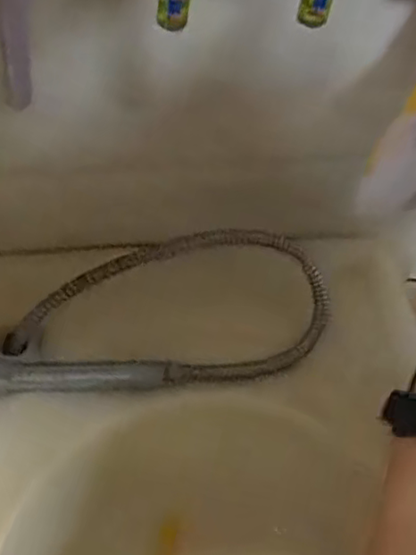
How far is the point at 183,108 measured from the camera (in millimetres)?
522

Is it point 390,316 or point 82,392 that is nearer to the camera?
point 82,392

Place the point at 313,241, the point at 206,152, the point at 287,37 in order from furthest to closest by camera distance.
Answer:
the point at 313,241, the point at 206,152, the point at 287,37

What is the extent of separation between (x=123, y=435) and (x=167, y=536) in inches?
4.16

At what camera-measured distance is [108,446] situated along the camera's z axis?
0.55 meters

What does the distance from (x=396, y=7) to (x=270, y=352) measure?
320 millimetres

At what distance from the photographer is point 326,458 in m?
0.56

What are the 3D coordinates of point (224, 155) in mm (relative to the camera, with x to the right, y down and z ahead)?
(13, -104, 574)

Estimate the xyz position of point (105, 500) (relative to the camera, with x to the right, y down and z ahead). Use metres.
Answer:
(-0.091, 0.198, 0.559)

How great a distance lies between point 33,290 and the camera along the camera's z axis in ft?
2.01

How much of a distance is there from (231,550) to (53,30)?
0.45 meters

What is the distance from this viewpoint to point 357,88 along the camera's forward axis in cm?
52.5

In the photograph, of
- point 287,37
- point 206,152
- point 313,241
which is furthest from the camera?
point 313,241

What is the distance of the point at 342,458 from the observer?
1.845ft

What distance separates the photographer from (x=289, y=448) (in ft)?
1.84

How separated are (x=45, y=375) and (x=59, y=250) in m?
0.14

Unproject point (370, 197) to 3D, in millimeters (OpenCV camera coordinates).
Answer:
(133, -64, 559)

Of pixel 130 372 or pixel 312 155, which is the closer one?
pixel 130 372

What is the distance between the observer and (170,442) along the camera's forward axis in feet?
1.82

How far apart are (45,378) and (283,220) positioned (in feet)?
0.91

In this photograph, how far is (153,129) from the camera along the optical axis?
21.24 inches

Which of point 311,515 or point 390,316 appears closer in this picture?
point 311,515

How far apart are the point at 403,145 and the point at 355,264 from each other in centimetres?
19.5
